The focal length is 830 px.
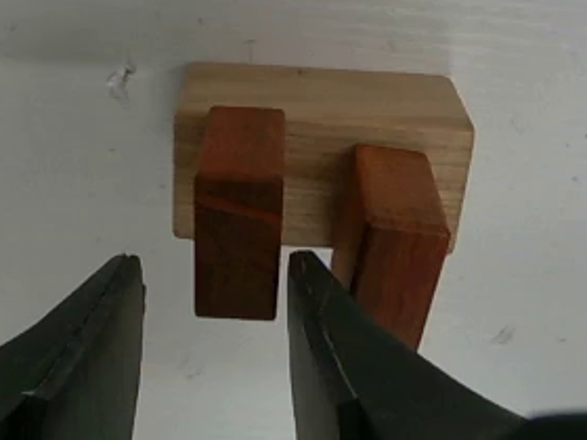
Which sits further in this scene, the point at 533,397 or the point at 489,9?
the point at 533,397

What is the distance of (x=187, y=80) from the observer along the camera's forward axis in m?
0.175

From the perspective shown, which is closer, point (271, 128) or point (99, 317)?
point (99, 317)

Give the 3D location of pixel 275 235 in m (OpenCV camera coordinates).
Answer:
(-0.003, 0.003, 0.144)

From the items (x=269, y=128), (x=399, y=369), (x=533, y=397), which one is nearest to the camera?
(x=399, y=369)

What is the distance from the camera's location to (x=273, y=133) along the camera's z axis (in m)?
0.152

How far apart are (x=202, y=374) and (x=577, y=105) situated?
12.1 cm

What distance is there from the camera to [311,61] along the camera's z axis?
186 mm

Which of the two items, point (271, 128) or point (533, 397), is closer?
point (271, 128)

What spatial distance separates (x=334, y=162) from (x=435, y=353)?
0.086 m

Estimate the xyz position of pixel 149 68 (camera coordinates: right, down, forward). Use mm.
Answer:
(-33, -35, 186)

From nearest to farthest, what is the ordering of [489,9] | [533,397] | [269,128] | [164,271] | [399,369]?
[399,369] < [269,128] < [489,9] < [164,271] < [533,397]

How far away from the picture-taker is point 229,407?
0.239 m

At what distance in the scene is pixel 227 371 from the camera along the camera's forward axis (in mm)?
232

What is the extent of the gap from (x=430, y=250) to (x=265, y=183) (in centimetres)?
3.0

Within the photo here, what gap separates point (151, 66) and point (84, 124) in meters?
0.023

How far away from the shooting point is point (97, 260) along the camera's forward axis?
21.3cm

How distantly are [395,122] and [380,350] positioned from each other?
0.075 meters

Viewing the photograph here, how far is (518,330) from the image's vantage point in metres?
0.224

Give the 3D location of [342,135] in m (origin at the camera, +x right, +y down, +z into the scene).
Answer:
(0.009, -0.017, 0.162)

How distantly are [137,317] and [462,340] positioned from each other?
11.4 centimetres

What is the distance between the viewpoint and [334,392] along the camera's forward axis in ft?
0.281

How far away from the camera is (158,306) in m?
0.221
